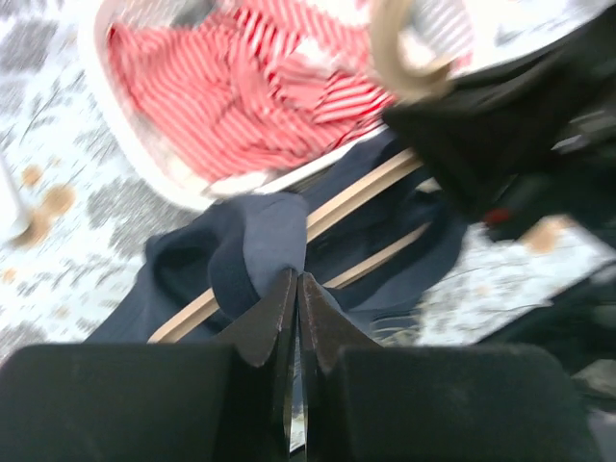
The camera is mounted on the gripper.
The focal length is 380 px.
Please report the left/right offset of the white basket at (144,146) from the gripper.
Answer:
13.8 centimeters to the left
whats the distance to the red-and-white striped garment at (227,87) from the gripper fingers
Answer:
around 28.8 centimeters
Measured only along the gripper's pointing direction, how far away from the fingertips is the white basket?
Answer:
around 19.1 centimeters
